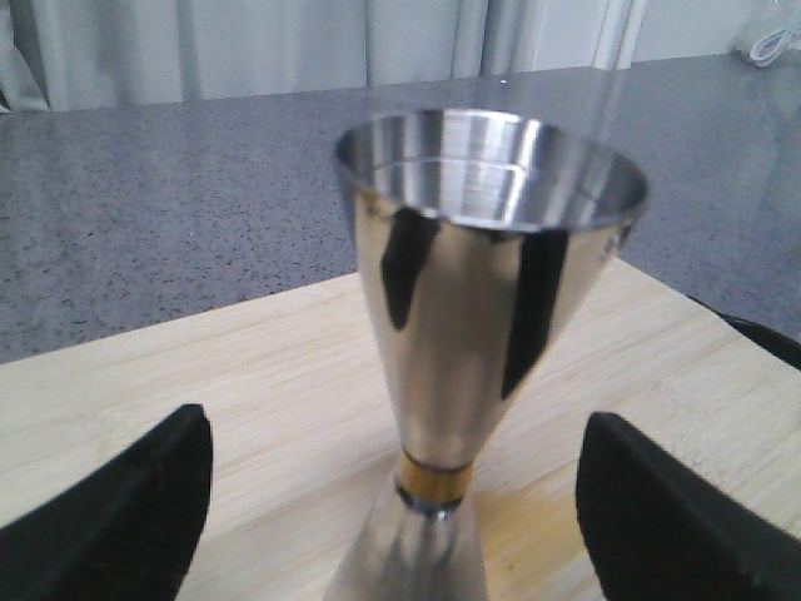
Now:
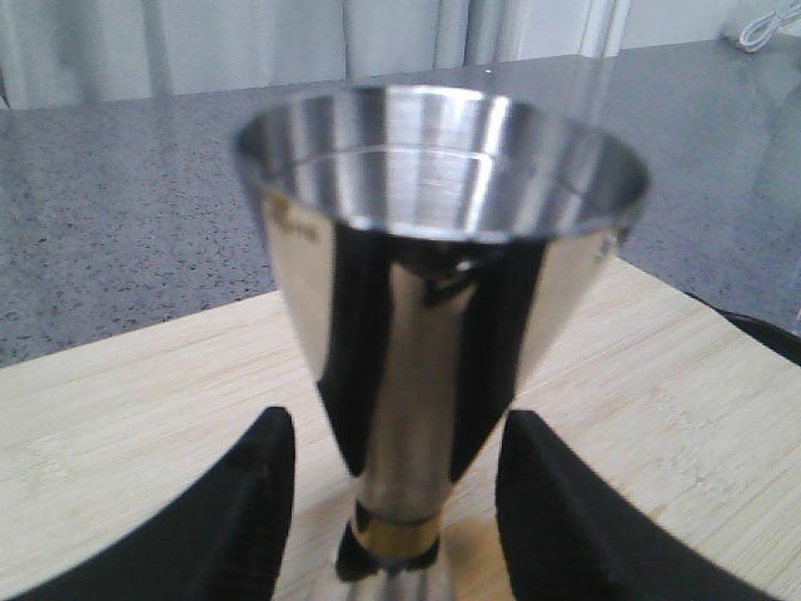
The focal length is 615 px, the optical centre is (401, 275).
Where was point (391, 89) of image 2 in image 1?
[446, 112]
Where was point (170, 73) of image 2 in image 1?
[201, 78]
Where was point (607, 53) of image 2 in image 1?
[619, 65]
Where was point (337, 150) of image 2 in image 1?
[405, 159]
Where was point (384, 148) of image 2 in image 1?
[440, 159]
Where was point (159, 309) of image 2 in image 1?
[201, 300]
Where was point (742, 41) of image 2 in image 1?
[753, 56]
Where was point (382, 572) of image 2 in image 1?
[423, 515]
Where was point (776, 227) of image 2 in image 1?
[779, 238]
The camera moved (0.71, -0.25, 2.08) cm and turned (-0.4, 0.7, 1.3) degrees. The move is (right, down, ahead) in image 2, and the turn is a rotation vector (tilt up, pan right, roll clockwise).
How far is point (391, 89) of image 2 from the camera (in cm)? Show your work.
In image 1: (446, 112)
Lens distortion: small
With the camera's turn undone = (446, 112) rotated by (0.4, -0.7, -1.3) degrees = (435, 107)
Parallax in x = 435 - 391 = 44 px
Pixels from centre = 435 - 401 = 34 px
Depth = (focal length * move right - pixels from centre * move ahead) / parallax = (615 * 0.71 - 34 * 2.08) / 44 = (436.65 - 70.72) / 44 = 365.93 / 44 = 8.3 cm
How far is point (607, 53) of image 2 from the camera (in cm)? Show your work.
In image 1: (619, 65)
Lens distortion: small
With the camera's turn undone = (619, 65) rotated by (0.4, -0.7, -1.3) degrees = (606, 56)
Parallax in y = 56 - 53 = 3 px, too small to triangulate
Depth by eye ~ 80.8 cm
